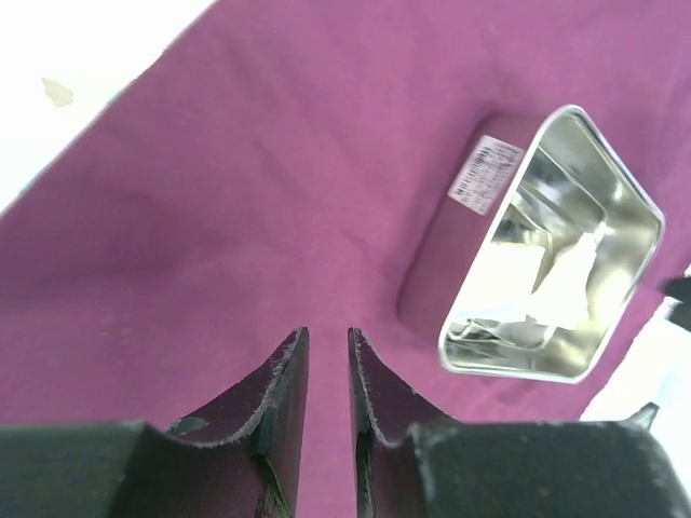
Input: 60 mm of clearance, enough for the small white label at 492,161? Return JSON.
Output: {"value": true}
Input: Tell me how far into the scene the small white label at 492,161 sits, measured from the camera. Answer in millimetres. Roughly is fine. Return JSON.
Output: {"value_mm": 223}
